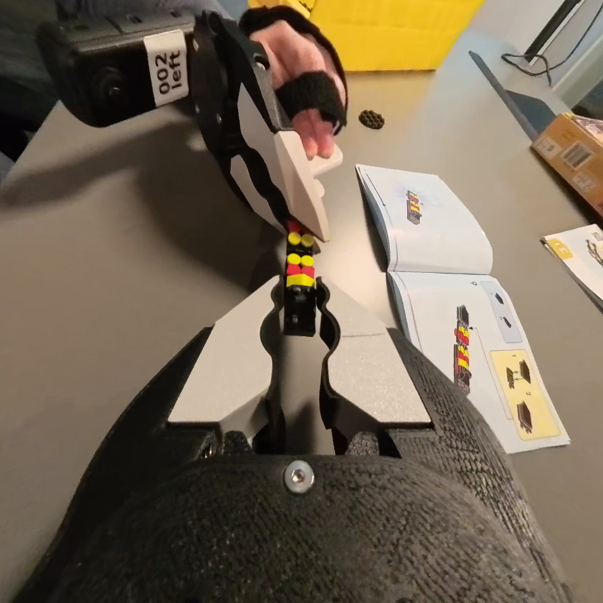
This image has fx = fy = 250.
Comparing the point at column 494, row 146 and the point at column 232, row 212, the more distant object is the point at column 494, row 146.
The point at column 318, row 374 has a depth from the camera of 16 cm.
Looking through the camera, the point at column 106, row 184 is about 19 cm away.
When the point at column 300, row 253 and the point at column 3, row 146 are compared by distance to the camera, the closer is the point at column 300, row 253.
